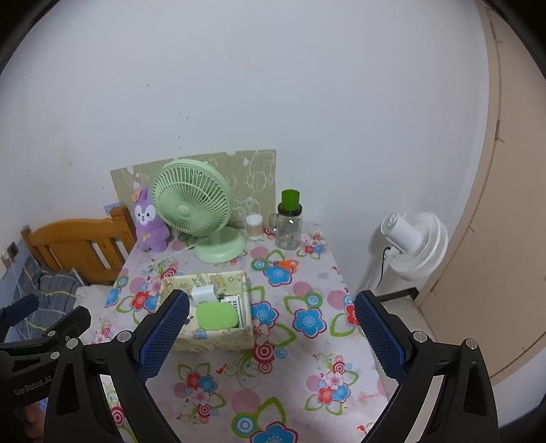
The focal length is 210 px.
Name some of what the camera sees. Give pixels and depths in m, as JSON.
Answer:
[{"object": "cream patterned box", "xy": [215, 341], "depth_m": 0.360}, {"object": "white charger", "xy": [201, 296], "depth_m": 0.454}, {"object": "green case", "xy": [217, 315], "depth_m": 0.422}]

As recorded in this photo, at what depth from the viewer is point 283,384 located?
342mm

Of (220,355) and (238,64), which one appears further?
(238,64)

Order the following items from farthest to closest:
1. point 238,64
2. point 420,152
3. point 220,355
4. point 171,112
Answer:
point 420,152
point 171,112
point 238,64
point 220,355

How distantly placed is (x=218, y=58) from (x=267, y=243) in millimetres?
612

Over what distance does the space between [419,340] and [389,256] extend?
79.3cm

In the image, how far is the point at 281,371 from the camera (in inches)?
14.41

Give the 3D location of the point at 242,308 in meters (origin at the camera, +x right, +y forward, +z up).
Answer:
(-0.062, 0.431, -0.161)

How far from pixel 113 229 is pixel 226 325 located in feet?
2.06

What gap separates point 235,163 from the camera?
2.093ft

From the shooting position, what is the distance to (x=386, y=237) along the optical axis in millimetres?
706

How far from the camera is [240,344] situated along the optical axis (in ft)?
1.26

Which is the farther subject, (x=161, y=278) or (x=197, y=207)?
(x=161, y=278)

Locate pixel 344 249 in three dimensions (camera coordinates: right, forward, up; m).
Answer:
(0.332, 0.912, -0.072)

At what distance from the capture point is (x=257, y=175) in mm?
672

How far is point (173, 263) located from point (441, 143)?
115.9 centimetres

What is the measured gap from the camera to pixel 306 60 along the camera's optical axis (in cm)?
45.3

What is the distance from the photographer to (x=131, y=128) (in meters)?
0.50
